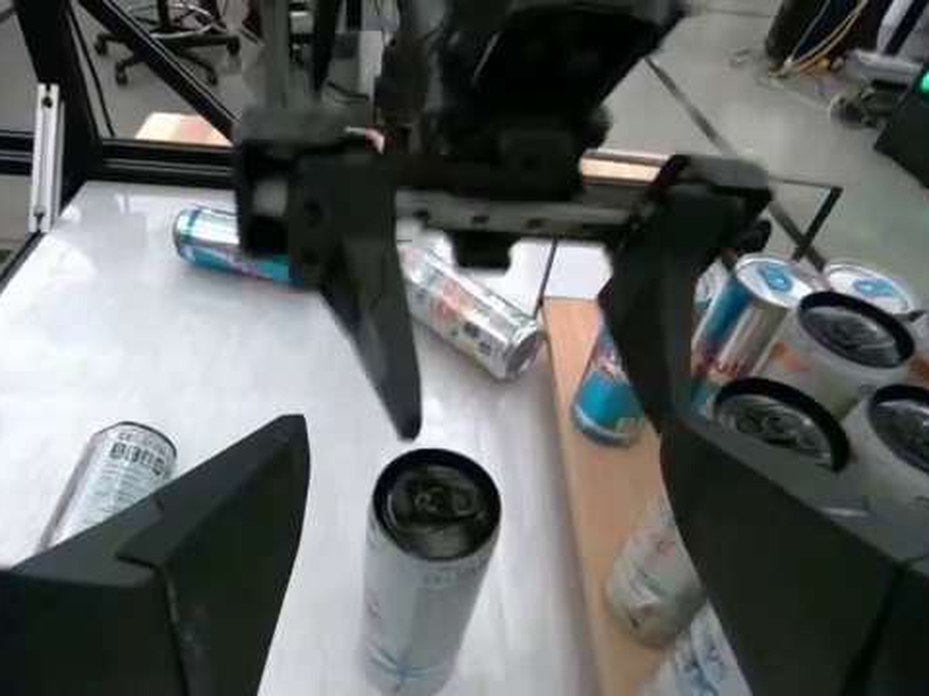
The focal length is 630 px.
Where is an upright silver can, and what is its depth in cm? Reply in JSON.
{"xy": [428, 542], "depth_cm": 24.7}
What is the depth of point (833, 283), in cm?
36.9
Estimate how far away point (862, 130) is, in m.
3.667
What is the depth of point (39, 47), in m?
0.611
